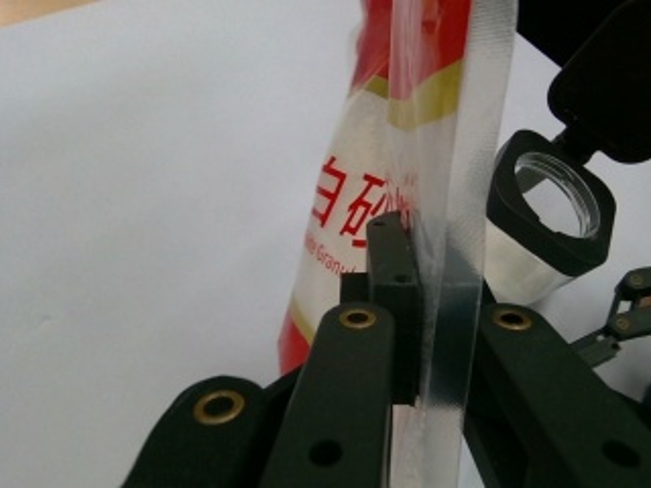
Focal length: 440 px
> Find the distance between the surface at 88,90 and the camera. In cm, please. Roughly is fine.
It's roughly 27cm from the lens.
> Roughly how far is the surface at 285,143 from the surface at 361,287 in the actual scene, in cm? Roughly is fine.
Around 22cm, point to point.
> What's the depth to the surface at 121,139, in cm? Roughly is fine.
Roughly 26cm.
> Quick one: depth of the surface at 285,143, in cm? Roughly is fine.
Roughly 30cm from the viewpoint.
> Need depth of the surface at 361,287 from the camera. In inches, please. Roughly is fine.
Roughly 4in from the viewpoint.
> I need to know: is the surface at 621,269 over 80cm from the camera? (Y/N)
N
